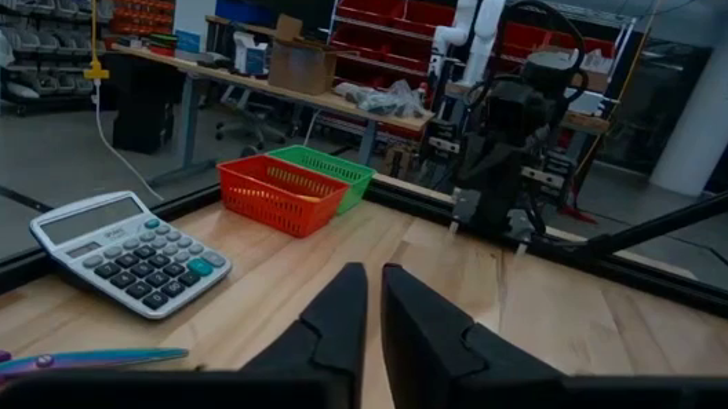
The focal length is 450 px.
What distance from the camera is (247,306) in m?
0.401

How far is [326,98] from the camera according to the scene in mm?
2317

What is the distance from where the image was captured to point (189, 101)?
9.009ft

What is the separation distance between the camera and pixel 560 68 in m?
0.547

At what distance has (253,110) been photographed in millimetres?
4199

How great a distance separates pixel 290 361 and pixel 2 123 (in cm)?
398.2

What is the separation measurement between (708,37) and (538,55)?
534.9 cm

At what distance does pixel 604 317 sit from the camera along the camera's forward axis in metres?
0.561

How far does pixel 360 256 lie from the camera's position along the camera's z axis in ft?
1.814

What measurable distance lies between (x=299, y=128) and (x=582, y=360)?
386.0 cm

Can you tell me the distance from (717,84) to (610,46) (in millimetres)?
1953

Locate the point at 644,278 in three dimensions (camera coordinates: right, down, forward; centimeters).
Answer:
(41.7, 11.1, 68.2)

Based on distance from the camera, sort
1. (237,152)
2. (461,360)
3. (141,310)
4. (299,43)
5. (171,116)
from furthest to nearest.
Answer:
(237,152)
(171,116)
(299,43)
(141,310)
(461,360)

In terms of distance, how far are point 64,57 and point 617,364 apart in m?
4.405

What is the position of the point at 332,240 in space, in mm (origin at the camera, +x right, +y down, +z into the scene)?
(-41, 47, 581)

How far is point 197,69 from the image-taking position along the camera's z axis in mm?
2358

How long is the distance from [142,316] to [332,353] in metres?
0.335

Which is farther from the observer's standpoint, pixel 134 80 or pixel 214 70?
pixel 134 80

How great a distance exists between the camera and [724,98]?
4.690 metres

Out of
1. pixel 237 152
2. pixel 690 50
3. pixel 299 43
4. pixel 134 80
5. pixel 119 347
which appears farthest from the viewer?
pixel 690 50

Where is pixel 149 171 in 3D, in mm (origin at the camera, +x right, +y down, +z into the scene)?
(-1403, -216, 2839)

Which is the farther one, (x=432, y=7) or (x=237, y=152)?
(x=432, y=7)

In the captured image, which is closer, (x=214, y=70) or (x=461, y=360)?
(x=461, y=360)
